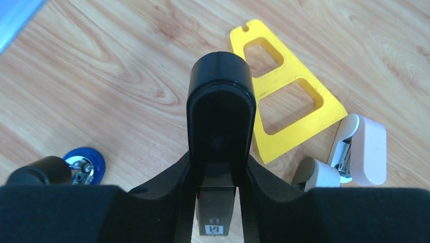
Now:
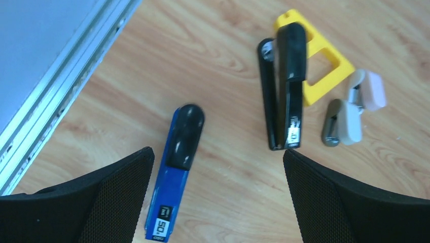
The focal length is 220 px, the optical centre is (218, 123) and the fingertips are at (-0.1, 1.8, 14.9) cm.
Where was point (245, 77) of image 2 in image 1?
[175, 114]
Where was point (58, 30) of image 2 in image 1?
out of view
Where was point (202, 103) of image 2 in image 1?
[107, 145]
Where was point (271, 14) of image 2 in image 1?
[228, 25]
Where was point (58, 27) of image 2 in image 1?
out of view
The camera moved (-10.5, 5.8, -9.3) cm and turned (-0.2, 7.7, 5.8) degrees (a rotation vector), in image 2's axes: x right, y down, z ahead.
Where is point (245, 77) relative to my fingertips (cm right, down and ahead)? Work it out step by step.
In image 1: (175, 114)
Lens distortion: small
Without the rotation = (175, 114) rotated by (0.2, -7.7, -5.8) degrees = (143, 119)
Parallax in x = 143 − 245 = -102 px
Pixels from centre = 143 − 218 = -75 px
Depth = (focal length × move right − pixels from centre × move ahead) / parallax = (220 × (-10.5) − (-75) × (-9.3)) / (-102) = (-2310 − 697.5) / (-102) = -3007.5 / (-102) = 29.5 cm
Right of the camera = (x − centre x) × depth / focal length = (245 − 218) × 29.5 / 220 = 3.6 cm
Down from the camera = (y − centre y) × depth / focal length = (77 − 123) × 29.5 / 220 = -6.2 cm
Offset = (right, down, depth) − fingertips = (3.6, -6.2, 29.5) − (-0.1, 1.8, 14.9) = (3.7, -8.0, 14.6) cm
Between the fingers? no
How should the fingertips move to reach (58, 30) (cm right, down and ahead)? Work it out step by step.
In image 1: out of view, so can't triangulate
Estimated depth ≈ 23.7 cm
Right of the camera ≈ -17.6 cm
Down from the camera ≈ -10.2 cm
Offset = (right, down, depth) − fingertips = (-17.6, -10.2, 23.7) − (-0.1, 1.8, 14.9) = (-17.5, -12.0, 8.8) cm
Between the fingers? no
